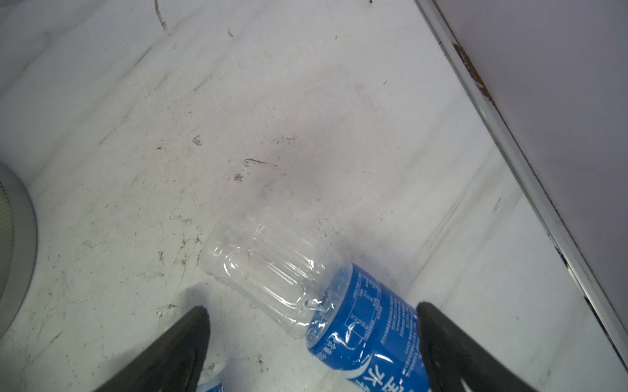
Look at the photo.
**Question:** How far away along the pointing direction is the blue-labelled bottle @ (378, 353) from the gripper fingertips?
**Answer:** 1.8cm

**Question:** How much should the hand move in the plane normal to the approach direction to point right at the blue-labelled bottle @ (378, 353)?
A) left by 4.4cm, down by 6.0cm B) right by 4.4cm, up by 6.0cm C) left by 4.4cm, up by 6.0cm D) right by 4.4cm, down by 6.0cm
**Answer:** D)

